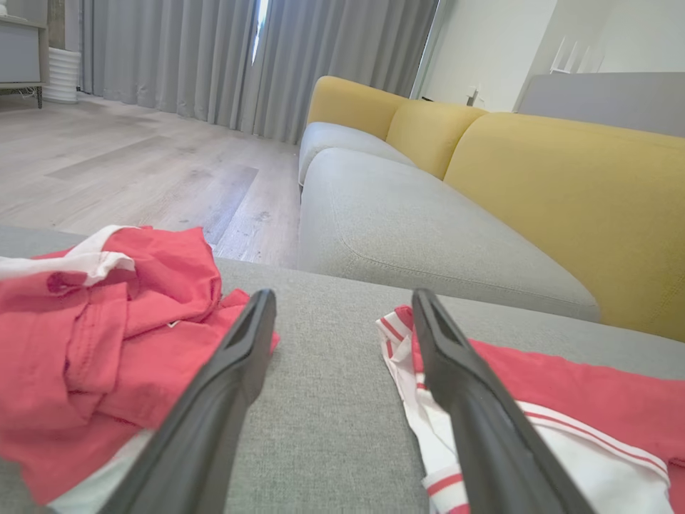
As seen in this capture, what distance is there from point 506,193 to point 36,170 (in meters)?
1.726

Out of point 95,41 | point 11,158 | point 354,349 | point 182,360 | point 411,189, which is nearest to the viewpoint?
point 182,360

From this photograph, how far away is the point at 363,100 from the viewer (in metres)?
2.579

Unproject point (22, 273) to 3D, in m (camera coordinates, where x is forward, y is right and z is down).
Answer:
(0.173, -0.165, 0.008)

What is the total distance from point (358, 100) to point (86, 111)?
6.343 ft

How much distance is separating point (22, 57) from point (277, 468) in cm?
282.4

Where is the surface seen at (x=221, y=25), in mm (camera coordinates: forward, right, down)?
(3018, -1040, -1992)

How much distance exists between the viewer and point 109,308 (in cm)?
17.0

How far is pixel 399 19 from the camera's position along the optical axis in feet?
10.322

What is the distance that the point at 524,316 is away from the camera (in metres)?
0.407

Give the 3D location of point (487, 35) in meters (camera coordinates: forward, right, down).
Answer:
(2.110, 0.870, -1.330)

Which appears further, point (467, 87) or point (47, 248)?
point (467, 87)

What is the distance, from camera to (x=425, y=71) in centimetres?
311.0

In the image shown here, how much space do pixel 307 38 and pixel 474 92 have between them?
176.4 centimetres

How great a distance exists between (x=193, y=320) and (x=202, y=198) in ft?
4.779

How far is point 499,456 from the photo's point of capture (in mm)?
57

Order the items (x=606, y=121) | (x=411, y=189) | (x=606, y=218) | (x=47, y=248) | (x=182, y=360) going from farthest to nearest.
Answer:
(x=606, y=121) → (x=411, y=189) → (x=606, y=218) → (x=47, y=248) → (x=182, y=360)

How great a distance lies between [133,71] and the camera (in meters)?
3.075

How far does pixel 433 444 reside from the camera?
180mm

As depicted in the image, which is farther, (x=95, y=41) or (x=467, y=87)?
(x=95, y=41)

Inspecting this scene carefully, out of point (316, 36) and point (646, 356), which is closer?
point (646, 356)

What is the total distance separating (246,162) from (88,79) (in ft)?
6.598

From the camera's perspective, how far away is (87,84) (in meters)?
3.052
